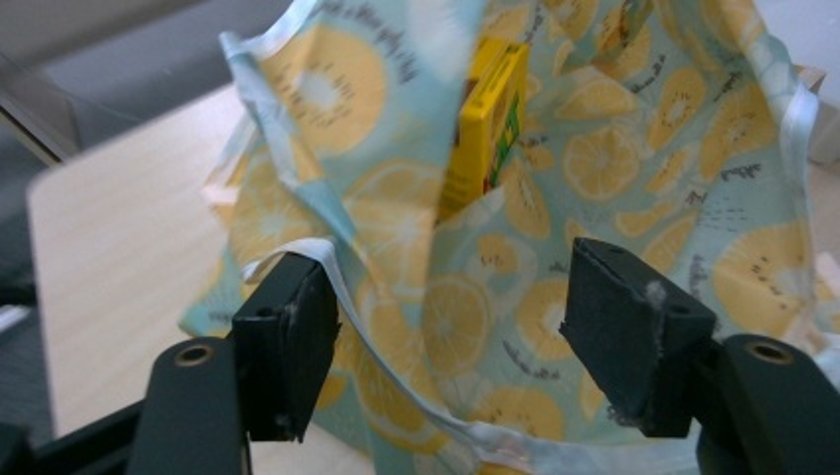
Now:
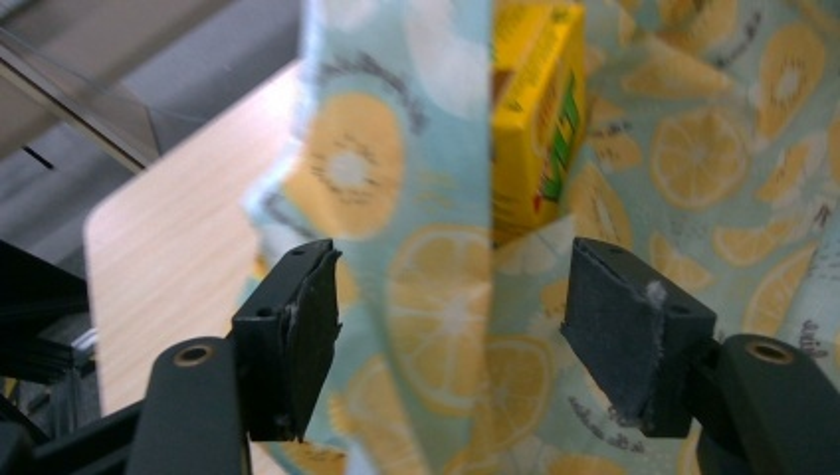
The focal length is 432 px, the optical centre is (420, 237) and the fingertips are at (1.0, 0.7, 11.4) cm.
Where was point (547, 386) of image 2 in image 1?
[486, 330]
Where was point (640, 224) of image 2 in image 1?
[557, 212]
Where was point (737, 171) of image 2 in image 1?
[632, 172]
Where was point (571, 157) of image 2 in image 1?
[506, 156]
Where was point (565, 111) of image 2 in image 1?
[510, 120]
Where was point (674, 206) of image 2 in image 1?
[585, 199]
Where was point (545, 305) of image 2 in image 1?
[481, 253]
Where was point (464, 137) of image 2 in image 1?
[442, 99]
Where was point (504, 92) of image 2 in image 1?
[471, 93]
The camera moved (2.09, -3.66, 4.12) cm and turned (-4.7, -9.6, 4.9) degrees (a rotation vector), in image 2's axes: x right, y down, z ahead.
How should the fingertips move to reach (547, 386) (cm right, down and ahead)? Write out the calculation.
Match in image 1: (486, 330)
Lens distortion: small
Corrected for the turn = (486, 330) rotated by (4.7, 9.6, -4.9) degrees = (568, 287)
Disparity in y = 287 − 386 = -99 px
Pixels from centre = 287 − 237 = 50 px
Depth = (focal length × move down − pixels from centre × move ahead) / disparity = (432 × (-3.66) − 50 × 4.12) / (-99) = (-1581.12 − 206) / (-99) = -1787.12 / (-99) = 18.1 cm
Right of the camera = (x − centre x) × depth / focal length = (547 − 420) × 18.1 / 432 = 5.3 cm
Down from the camera = (y − centre y) × depth / focal length = (386 − 237) × 18.1 / 432 = 6.2 cm
From the fingertips = (right, down, depth) − fingertips = (5.3, 6.2, 18.1) − (1.0, 0.7, 11.4) = (4.3, 5.5, 6.7) cm
Between the fingers? no
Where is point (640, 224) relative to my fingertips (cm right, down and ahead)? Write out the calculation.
Match in image 1: (557, 212)
Lens distortion: small
Corrected for the turn = (557, 212) rotated by (4.7, 9.6, -4.9) degrees = (639, 157)
Disparity in y = 157 − 224 = -67 px
Pixels from centre = 157 − 237 = -80 px
Depth = (focal length × move down − pixels from centre × move ahead) / disparity = (432 × (-3.66) − (-80) × 4.12) / (-67) = (-1581.12 − (-329.6)) / (-67) = -1251.52 / (-67) = 18.7 cm
Right of the camera = (x − centre x) × depth / focal length = (640 − 420) × 18.7 / 432 = 9.5 cm
Down from the camera = (y − centre y) × depth / focal length = (224 − 237) × 18.7 / 432 = -0.6 cm
From the fingertips = (right, down, depth) − fingertips = (9.5, -0.6, 18.7) − (1.0, 0.7, 11.4) = (8.5, -1.3, 7.3) cm
Between the fingers? no
